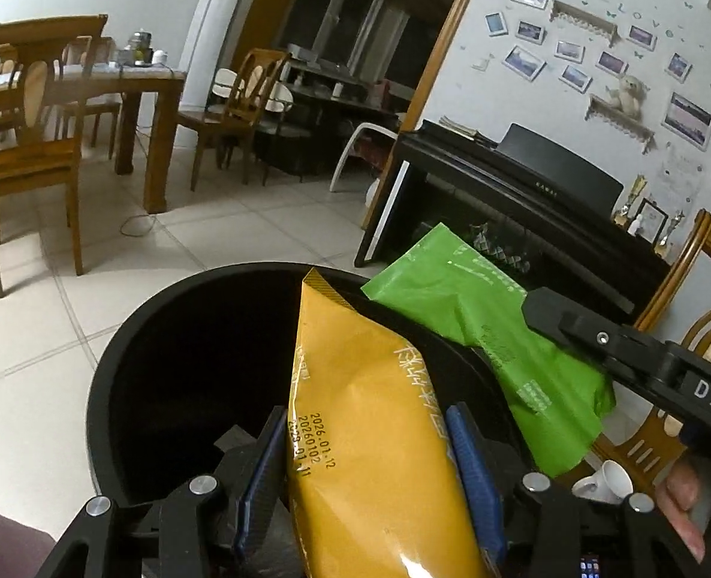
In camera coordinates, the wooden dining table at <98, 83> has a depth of 117.0cm.
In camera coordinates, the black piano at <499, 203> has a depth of 143.5cm.
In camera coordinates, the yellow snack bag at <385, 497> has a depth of 8.5cm.
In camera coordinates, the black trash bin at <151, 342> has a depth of 21.1cm.
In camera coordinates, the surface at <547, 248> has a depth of 139.1cm.
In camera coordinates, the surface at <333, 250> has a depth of 217.5cm.
